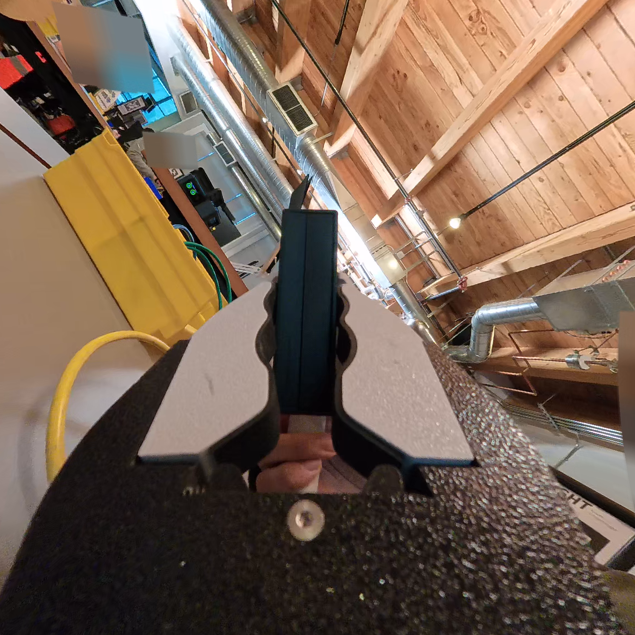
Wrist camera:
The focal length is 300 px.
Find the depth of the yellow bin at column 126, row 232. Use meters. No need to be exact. Roughly 0.36 m.
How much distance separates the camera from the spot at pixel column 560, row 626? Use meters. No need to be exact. Roughly 0.04 m.
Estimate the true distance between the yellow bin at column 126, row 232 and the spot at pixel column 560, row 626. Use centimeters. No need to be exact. Roughly 44 cm.
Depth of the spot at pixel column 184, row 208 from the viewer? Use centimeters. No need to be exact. Roughly 70 cm.
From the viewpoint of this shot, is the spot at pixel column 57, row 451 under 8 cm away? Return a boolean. False
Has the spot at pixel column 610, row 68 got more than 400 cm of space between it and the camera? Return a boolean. False
